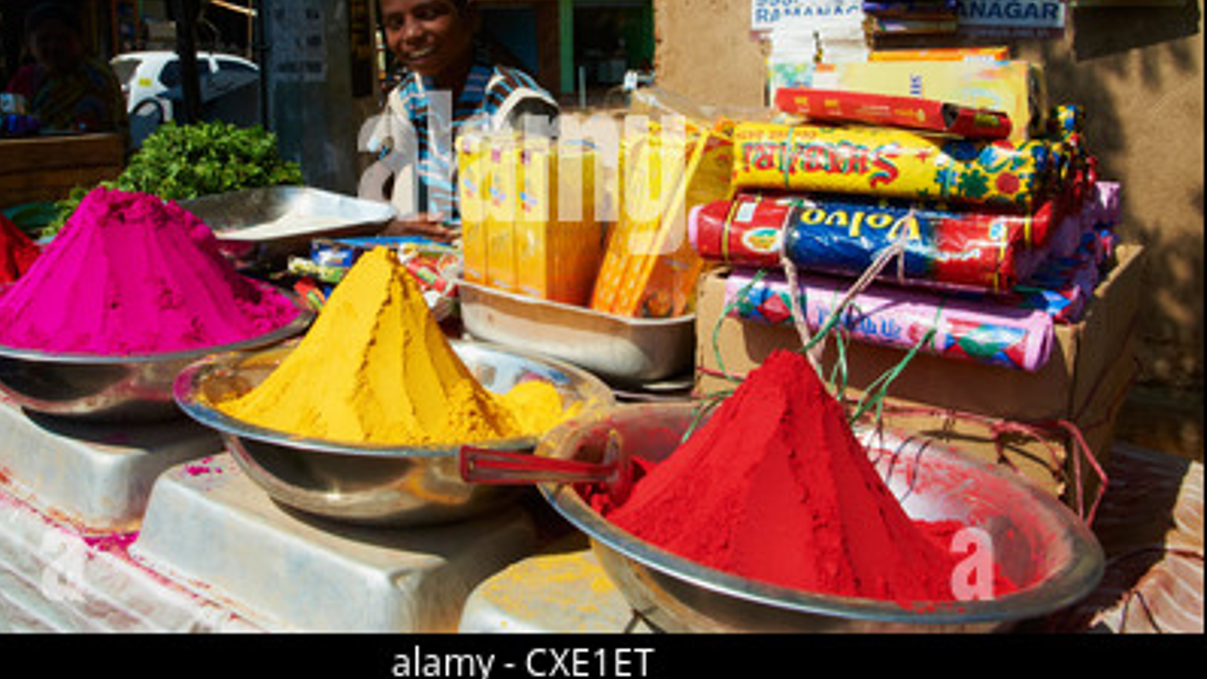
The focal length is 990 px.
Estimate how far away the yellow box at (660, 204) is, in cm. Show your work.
Opposite edges: (686, 116), (642, 319)
Real size: about 27.0 cm
Size in pixels = sqrt((686 - 642)^2 + (319 - 116)^2) = 208 px
Depth = focal length * real size / size in pixels = 990 * 27.0 / 208 = 128.5 cm
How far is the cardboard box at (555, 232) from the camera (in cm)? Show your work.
Opposite edges: (568, 141), (559, 303)
Real size: about 21.8 cm
Size in pixels = sqrt((568 - 559)^2 + (303 - 141)^2) = 162 px
Depth = focal length * real size / size in pixels = 990 * 21.8 / 162 = 133.2 cm
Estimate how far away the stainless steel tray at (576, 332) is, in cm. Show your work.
Opposite edges: (462, 322), (694, 354)
Real size: about 30.0 cm
Size in pixels = sqrt((694 - 462)^2 + (354 - 322)^2) = 234 px
Depth = focal length * real size / size in pixels = 990 * 30.0 / 234 = 126.9 cm
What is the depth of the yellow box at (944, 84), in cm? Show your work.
Opposite edges: (815, 69), (1034, 130)
Real size: about 25.5 cm
Size in pixels = sqrt((1034 - 815)^2 + (130 - 69)^2) = 227 px
Depth = focal length * real size / size in pixels = 990 * 25.5 / 227 = 111.2 cm
